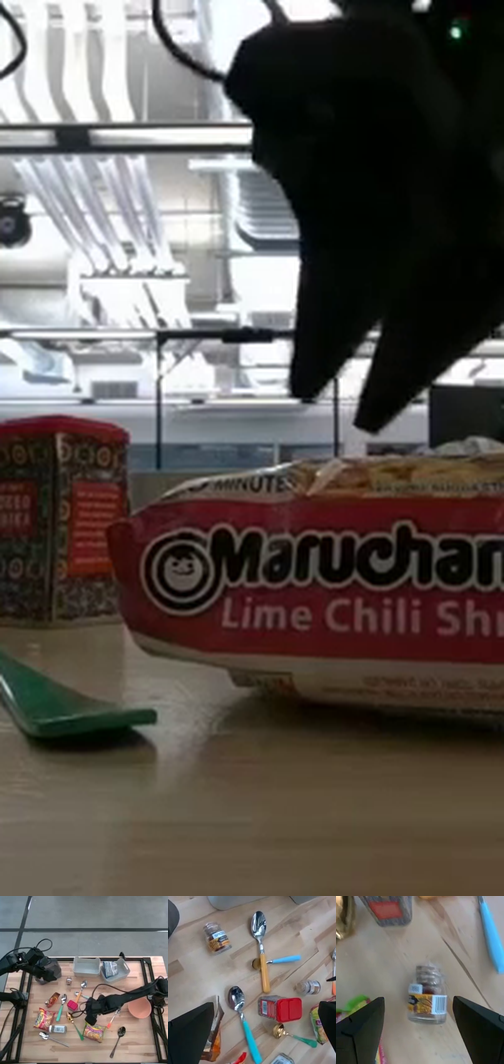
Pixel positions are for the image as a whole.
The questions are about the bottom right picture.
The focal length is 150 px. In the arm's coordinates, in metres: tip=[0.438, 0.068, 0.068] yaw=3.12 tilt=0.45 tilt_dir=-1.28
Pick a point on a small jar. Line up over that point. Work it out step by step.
Small jar: at (427, 1001)
Where the gripper would land: (424, 1001)
Gap right in the picture ≈ 0.002 m
Gap up in the picture ≈ 0.000 m
Picture right, in the arm's axes = (cos(yaw), sin(yaw)) = (cos(3.12), sin(3.12)) = (-1.000, 0.022)
Picture up, in the arm's axes = (-sin(yaw), cos(yaw)) = (-0.022, -1.000)
Move = gap right × picture right + gap up × picture up = 0.002 × (-1.000, 0.022) + 0.000 × (-0.022, -1.000) = (-0.002, 0.000) m
Target = tip + move = (0.438, 0.068) + (-0.002, 0.000) = (0.436, 0.068) m
Length of the move = √((-0.002)² + 0.000²) = 0.002 m
Lined up before moving (within 0.02 m)? 0.002 < 0.02, so yes
